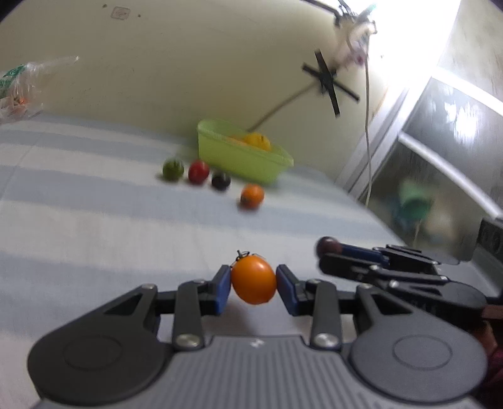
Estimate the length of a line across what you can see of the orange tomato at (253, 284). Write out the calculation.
Real size: about 3.3 cm
Opposite edges: (253, 253), (253, 304)
Size in pixels = 304 - 253 = 51 px
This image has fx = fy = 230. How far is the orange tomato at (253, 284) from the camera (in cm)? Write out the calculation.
Distance from the camera = focal length * real size / size in pixels = 230 * 3.3 / 51 = 14.9 cm
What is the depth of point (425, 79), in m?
0.516
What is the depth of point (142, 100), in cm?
38.2
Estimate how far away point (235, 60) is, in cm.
40.7
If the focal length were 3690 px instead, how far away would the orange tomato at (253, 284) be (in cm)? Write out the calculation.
Distance from the camera = focal length * real size / size in pixels = 3690 * 3.3 / 51 = 238.8 cm
